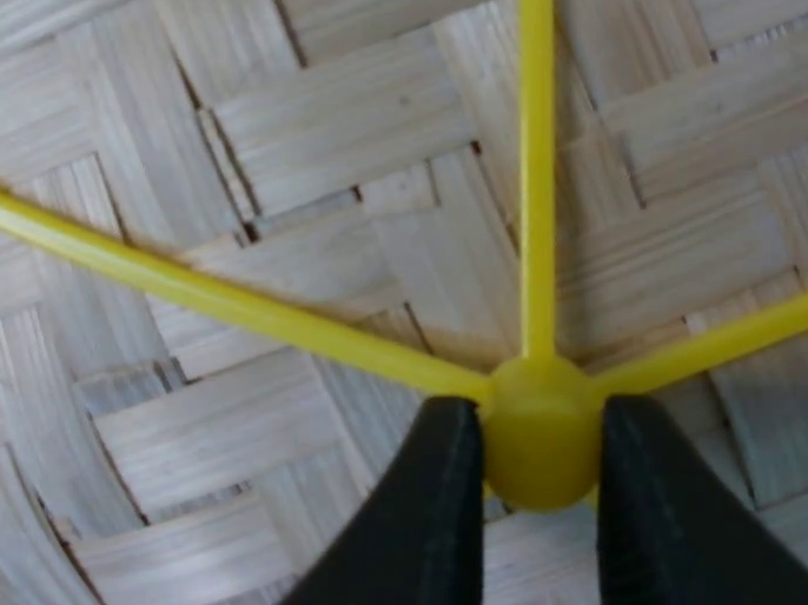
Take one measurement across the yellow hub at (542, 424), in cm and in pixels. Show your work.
Real span ≈ 1.7 cm
Endpoints: (542, 357), (542, 510)
Span in the image = 510 - 357 = 153 px
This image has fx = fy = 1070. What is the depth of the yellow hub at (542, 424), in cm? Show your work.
Depth = focal length × real span / span in the image = 1070 × 1.7 / 153 = 11.9 cm
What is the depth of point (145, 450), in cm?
14.1
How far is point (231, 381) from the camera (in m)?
0.139
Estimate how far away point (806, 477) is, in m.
0.136
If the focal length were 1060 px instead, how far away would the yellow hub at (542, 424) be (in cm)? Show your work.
Depth = focal length × real span / span in the image = 1060 × 1.7 / 153 = 11.8 cm
